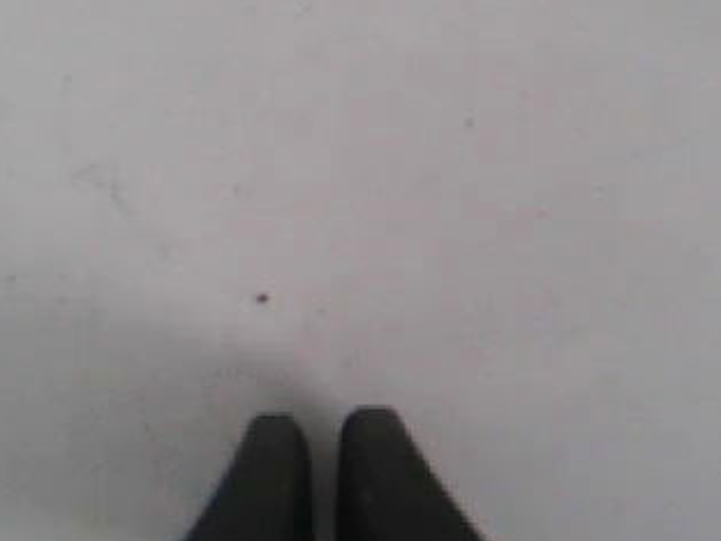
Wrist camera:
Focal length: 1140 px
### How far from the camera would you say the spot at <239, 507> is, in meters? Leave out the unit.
0.097

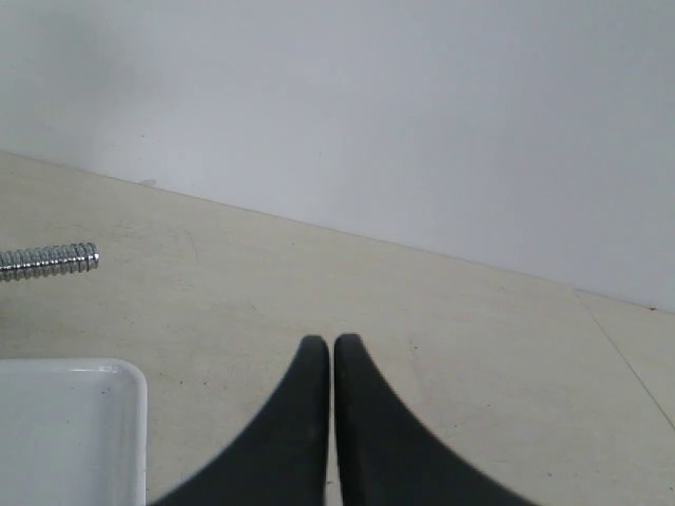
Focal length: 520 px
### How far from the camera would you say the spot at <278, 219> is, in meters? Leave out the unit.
0.696

